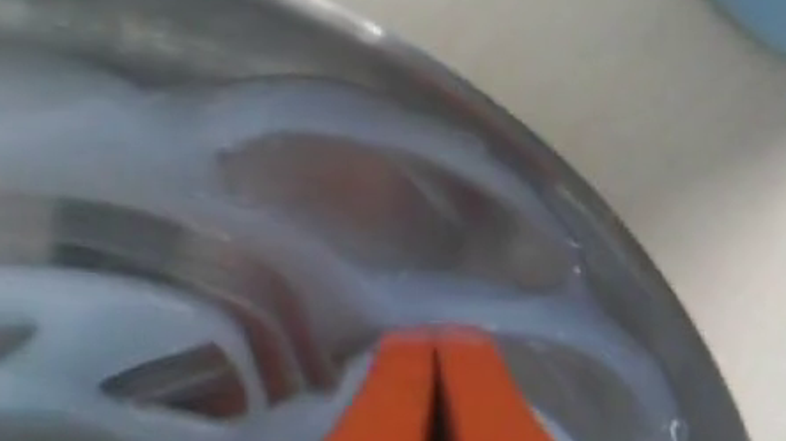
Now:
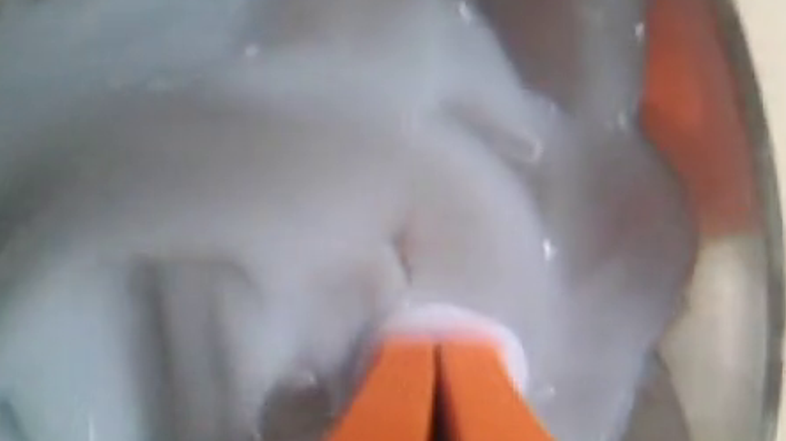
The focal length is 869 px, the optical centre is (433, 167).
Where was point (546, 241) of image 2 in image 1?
out of view
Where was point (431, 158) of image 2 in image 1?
out of view
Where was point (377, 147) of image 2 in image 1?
out of view
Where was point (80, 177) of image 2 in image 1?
out of view
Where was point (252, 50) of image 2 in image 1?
hidden
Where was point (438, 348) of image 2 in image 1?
moved
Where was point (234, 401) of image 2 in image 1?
out of view
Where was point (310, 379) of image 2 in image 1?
out of view
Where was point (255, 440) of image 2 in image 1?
out of view
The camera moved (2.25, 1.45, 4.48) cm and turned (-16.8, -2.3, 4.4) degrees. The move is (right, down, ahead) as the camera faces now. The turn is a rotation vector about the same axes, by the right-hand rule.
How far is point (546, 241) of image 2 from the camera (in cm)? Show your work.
In image 1: out of view, so can't triangulate
Depth ≈ 12.0 cm
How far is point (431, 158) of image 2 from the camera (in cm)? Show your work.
In image 1: out of view, so can't triangulate
Depth ≈ 11.1 cm
